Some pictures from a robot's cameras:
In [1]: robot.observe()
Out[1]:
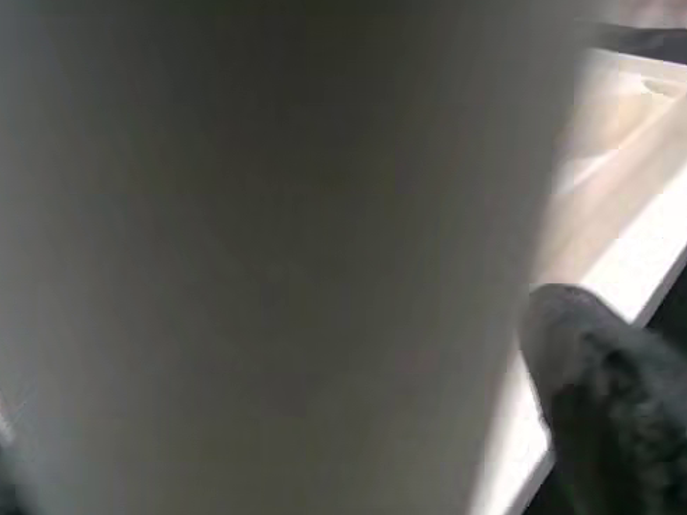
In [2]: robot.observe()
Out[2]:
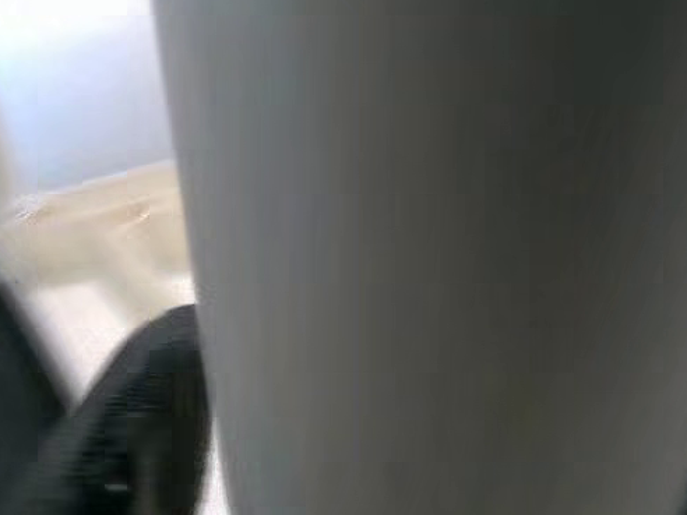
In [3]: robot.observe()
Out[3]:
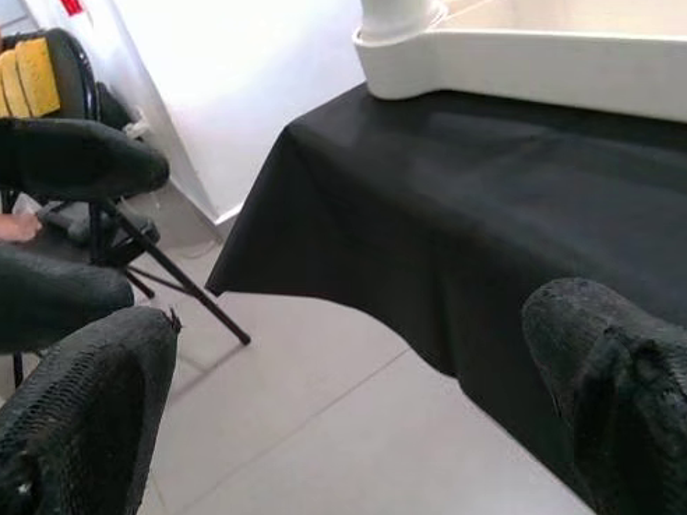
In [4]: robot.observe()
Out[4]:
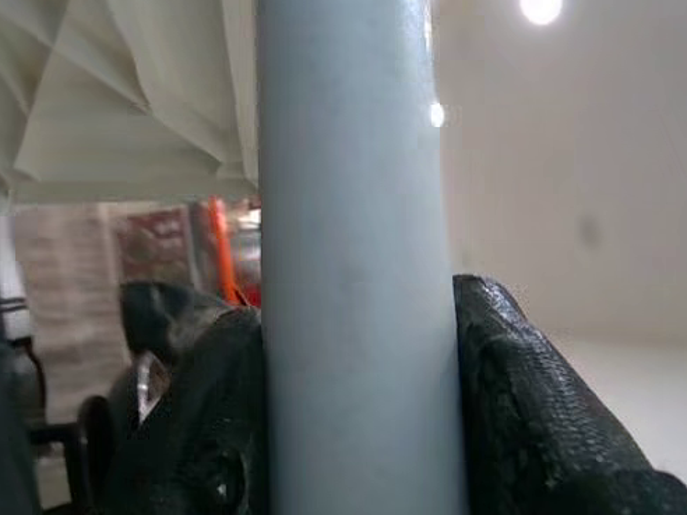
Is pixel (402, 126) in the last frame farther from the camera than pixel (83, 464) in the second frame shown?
Yes
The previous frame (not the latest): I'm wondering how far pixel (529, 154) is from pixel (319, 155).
About 0.121 m
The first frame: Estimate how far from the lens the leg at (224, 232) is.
About 0.069 m
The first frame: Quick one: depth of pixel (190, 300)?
About 0.071 m
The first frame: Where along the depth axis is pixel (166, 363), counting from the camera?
About 0.074 m
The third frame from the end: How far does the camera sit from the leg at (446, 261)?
About 0.055 m
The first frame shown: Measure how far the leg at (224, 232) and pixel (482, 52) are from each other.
About 0.039 m
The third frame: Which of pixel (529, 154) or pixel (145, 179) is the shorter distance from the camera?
Pixel (145, 179)
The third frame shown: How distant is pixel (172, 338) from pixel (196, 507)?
About 1.029 m
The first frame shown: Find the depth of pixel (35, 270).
About 0.074 m
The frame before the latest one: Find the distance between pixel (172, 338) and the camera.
About 0.100 m
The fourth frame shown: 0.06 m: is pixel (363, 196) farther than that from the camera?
Yes
